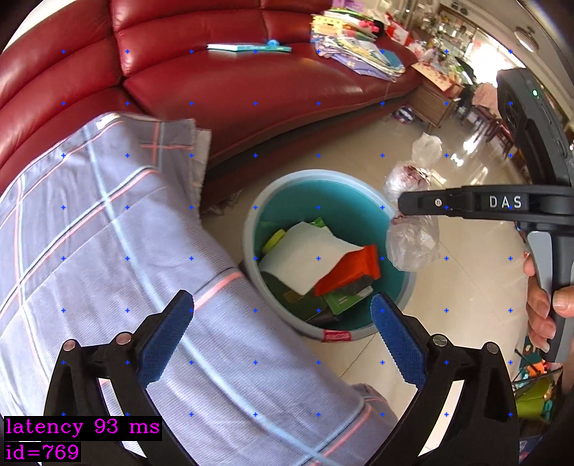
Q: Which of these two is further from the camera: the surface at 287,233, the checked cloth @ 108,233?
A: the surface at 287,233
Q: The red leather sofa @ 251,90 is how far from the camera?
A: about 470mm
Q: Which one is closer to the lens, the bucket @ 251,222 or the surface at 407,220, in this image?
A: the surface at 407,220
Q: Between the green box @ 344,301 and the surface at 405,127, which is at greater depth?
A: the surface at 405,127
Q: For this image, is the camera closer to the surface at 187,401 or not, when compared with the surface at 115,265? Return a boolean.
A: true
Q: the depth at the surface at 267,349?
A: about 145mm
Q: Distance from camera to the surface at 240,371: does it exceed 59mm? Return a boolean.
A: true
